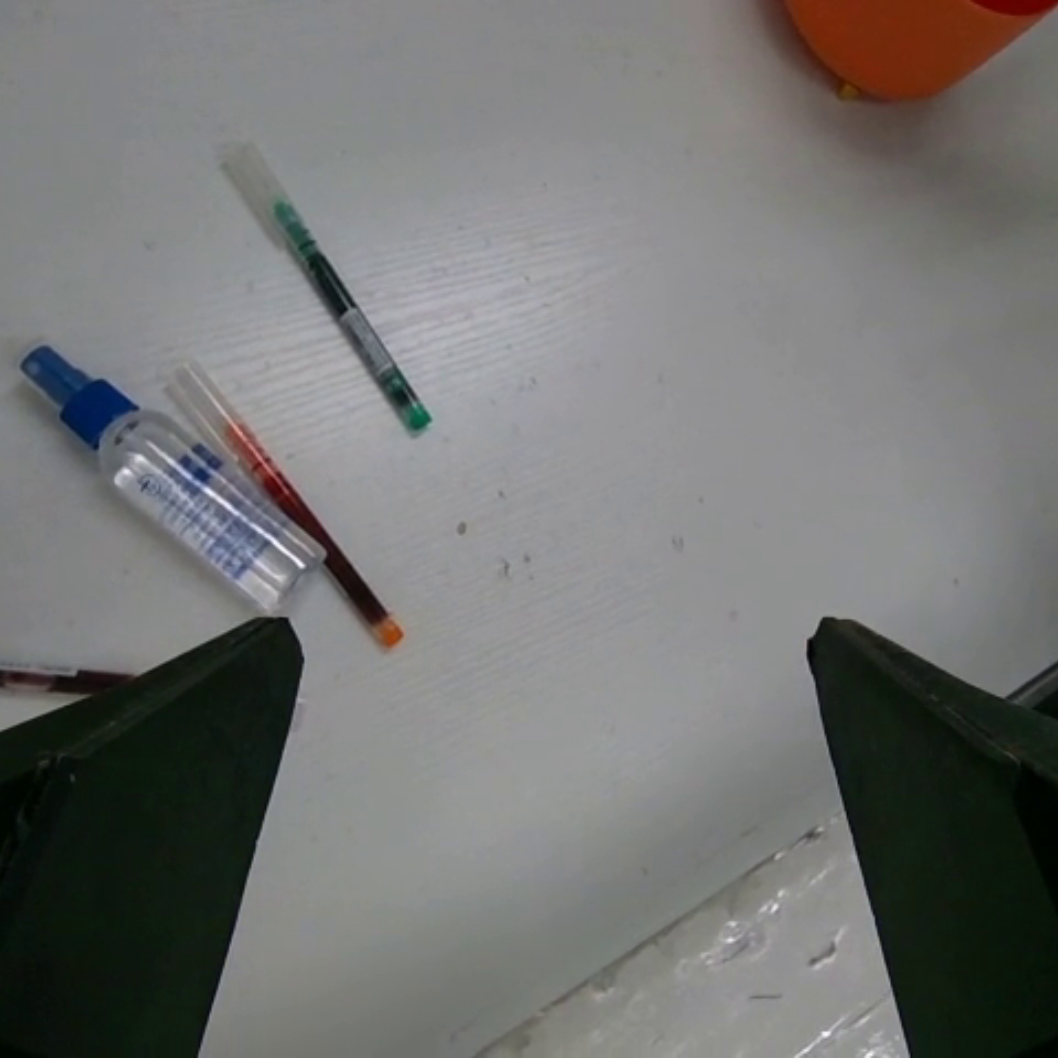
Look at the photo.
**Question:** Is a finger opening of 65mm wide enough for the bottle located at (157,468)? (Y/N)
**Answer:** Y.

**Question:** camera frame: the location of the bottle located at (157,468) relative to the blue spray cap located at (89,402), as left/right, up/down, forward/back distances?
**Answer:** Right by 21mm, down by 24mm and forward by 8mm.

